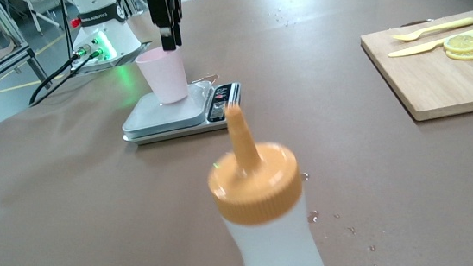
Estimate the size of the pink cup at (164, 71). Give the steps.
Physical size: about 9.8 cm
Opposite edges: (153, 49), (179, 100)
Size in pixels = sqrt((179 - 153)^2 + (100 - 49)^2) = 57 px
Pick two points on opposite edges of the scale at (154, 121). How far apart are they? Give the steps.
Physical size: about 20.4 cm
Opposite edges: (125, 121), (240, 99)
Size in pixels = sqrt((240 - 125)^2 + (121 - 99)^2) = 117 px
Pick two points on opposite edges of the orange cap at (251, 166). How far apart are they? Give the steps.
Physical size: about 5.1 cm
Opposite edges: (218, 206), (272, 143)
Size in pixels = sqrt((272 - 218)^2 + (206 - 143)^2) = 83 px
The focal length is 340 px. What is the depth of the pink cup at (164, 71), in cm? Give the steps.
Distance = focal length * physical size / size in pixels = 340 * 9.8 / 57 = 58.5 cm
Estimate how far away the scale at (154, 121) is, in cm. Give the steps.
Distance = focal length * physical size / size in pixels = 340 * 20.4 / 117 = 59.3 cm
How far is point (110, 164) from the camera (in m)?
0.557
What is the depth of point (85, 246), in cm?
41.4
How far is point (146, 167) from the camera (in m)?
0.523
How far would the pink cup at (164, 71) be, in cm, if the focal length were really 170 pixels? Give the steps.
Distance = focal length * physical size / size in pixels = 170 * 9.8 / 57 = 29.2 cm
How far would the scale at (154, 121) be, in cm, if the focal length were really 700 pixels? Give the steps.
Distance = focal length * physical size / size in pixels = 700 * 20.4 / 117 = 122.1 cm
